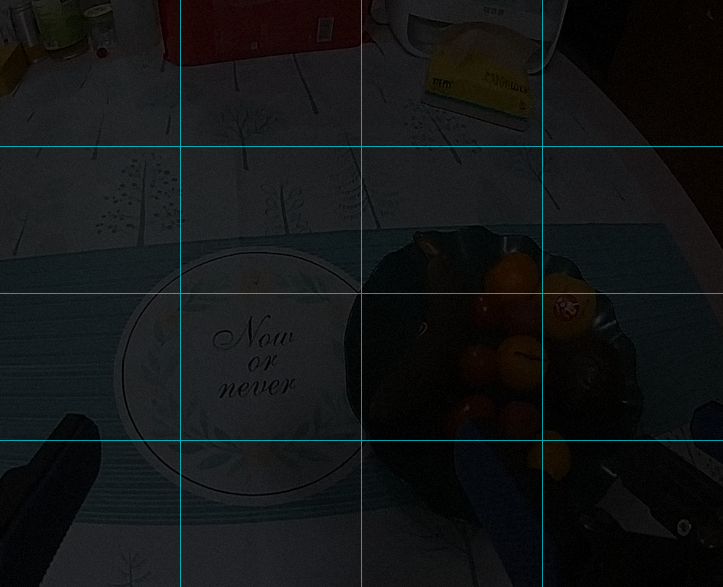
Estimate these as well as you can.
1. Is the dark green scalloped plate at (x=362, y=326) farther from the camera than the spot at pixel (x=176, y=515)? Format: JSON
{"result": true}
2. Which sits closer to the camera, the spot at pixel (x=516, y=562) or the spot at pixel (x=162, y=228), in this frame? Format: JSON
{"result": "spot at pixel (x=516, y=562)"}
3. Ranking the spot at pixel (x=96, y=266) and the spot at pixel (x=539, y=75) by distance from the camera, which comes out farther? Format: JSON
{"result": "spot at pixel (x=539, y=75)"}
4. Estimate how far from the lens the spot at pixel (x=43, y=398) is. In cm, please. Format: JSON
{"result_cm": 26.5}
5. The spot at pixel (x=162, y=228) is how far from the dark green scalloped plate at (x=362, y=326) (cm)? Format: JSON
{"result_cm": 19.4}
